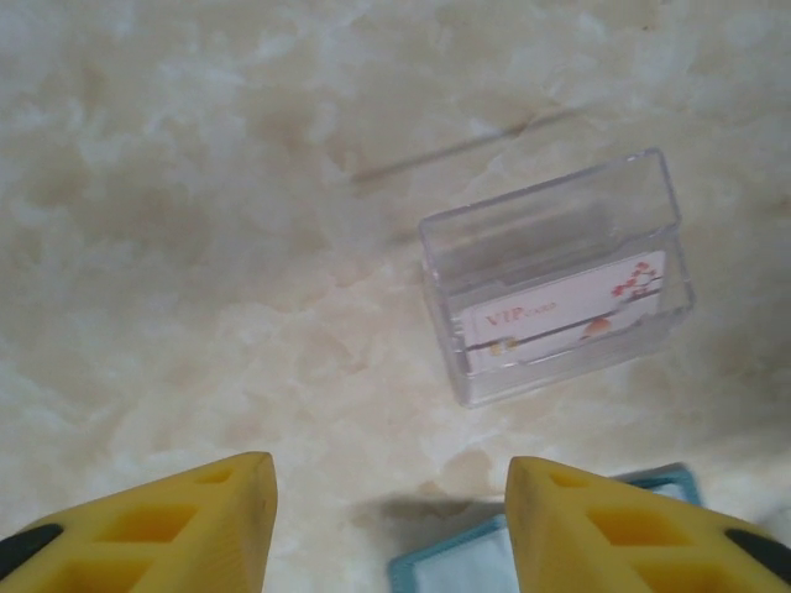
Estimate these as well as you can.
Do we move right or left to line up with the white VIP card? right
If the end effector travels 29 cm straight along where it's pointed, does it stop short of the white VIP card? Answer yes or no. no
